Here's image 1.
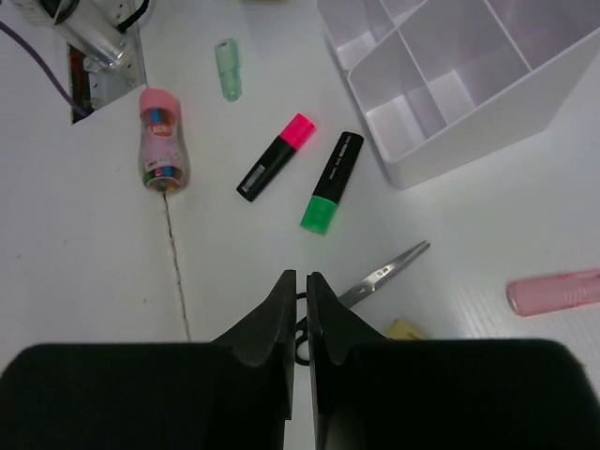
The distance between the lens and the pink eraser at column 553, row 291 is 27.2 centimetres.
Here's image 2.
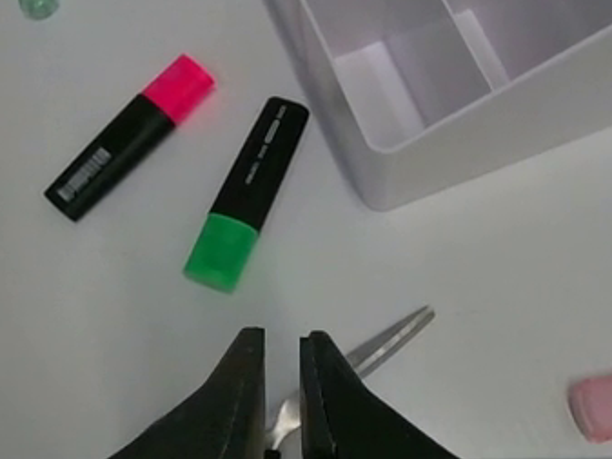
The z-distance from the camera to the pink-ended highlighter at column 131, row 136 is 36.5 centimetres.
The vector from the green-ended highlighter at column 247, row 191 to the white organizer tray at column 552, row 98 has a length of 14.5 centimetres.
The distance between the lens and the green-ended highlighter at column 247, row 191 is 35.0 centimetres.
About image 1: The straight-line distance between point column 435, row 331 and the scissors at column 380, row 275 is 6.4 centimetres.
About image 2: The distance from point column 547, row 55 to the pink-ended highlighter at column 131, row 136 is 20.4 centimetres.
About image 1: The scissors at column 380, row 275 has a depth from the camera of 32.6 centimetres.
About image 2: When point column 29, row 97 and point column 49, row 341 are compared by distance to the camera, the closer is point column 49, row 341.
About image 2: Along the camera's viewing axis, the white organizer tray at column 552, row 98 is 29.9 centimetres out.
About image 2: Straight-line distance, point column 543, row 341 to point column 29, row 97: 29.8 centimetres.
